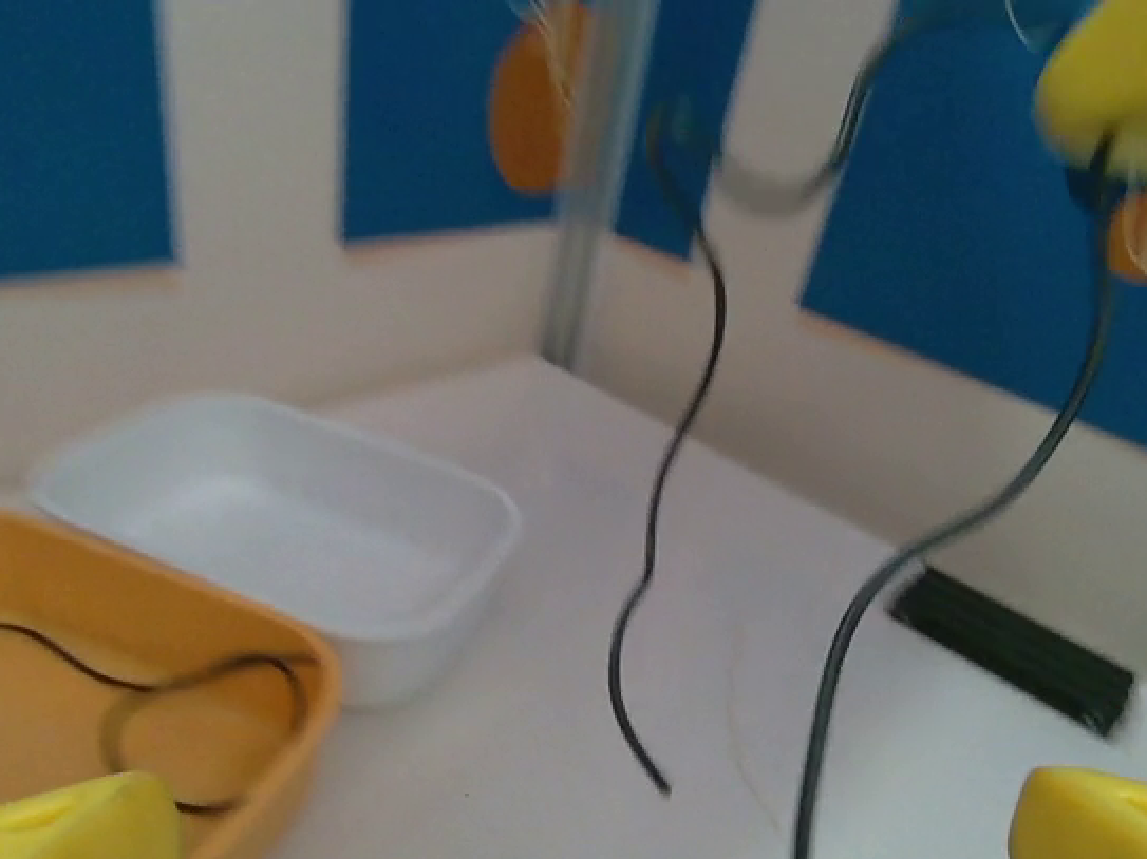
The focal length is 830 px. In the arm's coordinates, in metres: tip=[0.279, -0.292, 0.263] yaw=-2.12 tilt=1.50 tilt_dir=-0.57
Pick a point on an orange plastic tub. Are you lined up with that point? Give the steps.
Orange plastic tub: at (3, 722)
Going straight down, the gripper lands: below the image
Gap right in the image: about -0.227 m
Gap up in the image: about 0.210 m
Image right, in the arm's axes = (cos(yaw), sin(yaw)) = (cos(-2.12), sin(-2.12)) = (-0.522, -0.853)
Image up, in the arm's axes = (-sin(yaw), cos(yaw)) = (0.853, -0.522)
Move = gap right * image right + gap up * image up = -0.227 * (-0.522, -0.853) + 0.210 * (0.853, -0.522) = (0.298, 0.084) m
Goal = tip + move = (0.279, -0.292) + (0.298, 0.084) = (0.577, -0.208) m
Distance to move = sqrt(0.298^2 + 0.084^2) = 0.310 m
Lined up (within 0.02 m)? 0.310 >= 0.02, so no
